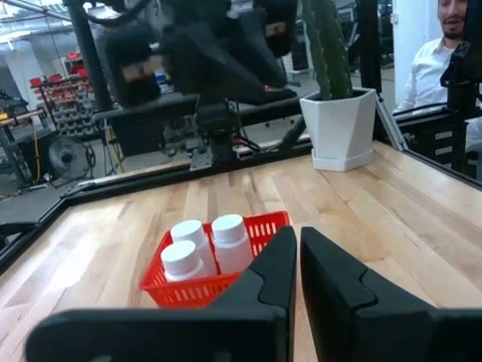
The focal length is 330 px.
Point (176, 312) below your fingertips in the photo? yes
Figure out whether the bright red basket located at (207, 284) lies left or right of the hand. left
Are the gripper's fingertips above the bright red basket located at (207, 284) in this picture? yes
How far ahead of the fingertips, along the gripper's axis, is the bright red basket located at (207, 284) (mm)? 157
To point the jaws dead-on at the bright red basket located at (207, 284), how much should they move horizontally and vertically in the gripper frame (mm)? left: 67, down: 136
